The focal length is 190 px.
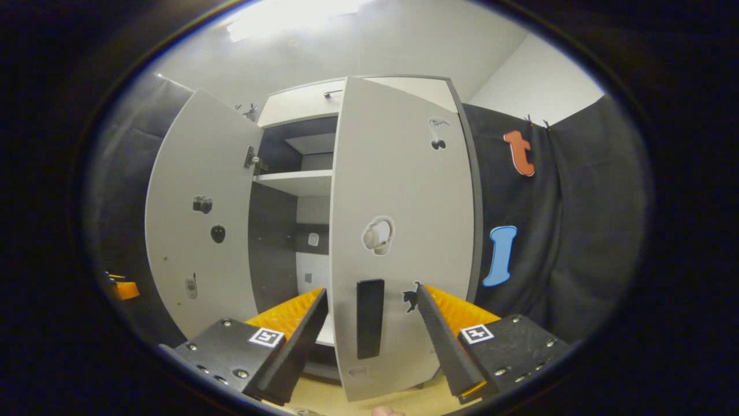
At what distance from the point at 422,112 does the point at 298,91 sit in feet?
1.216

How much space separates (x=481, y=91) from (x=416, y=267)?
2.425 metres

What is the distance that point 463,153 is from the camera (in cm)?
32.2

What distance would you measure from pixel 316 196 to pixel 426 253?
515 millimetres

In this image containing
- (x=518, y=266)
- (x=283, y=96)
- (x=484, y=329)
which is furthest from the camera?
(x=518, y=266)

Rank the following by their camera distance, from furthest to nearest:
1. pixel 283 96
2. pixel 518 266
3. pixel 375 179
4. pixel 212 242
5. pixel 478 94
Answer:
1. pixel 478 94
2. pixel 518 266
3. pixel 283 96
4. pixel 212 242
5. pixel 375 179

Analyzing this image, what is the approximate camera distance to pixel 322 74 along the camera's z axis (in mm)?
1378

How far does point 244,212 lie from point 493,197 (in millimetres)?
887

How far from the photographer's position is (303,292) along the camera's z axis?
0.653 metres

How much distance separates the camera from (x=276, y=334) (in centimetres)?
6.8

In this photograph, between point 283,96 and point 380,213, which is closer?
point 380,213

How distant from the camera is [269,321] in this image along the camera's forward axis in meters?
0.085

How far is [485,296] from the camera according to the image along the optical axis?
663 mm

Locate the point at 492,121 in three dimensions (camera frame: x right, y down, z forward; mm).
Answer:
(630, -530, 688)

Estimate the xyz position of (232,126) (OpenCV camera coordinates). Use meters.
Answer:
(-0.302, -0.212, 0.281)

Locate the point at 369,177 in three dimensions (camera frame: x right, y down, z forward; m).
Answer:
(0.000, -0.050, 0.229)

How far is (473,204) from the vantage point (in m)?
0.318

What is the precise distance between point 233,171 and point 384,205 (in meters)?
0.342

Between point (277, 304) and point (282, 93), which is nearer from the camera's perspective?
point (282, 93)

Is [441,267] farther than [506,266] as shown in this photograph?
No

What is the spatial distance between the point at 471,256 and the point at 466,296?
96mm

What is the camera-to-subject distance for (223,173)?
28.6cm

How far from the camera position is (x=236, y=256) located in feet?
1.085
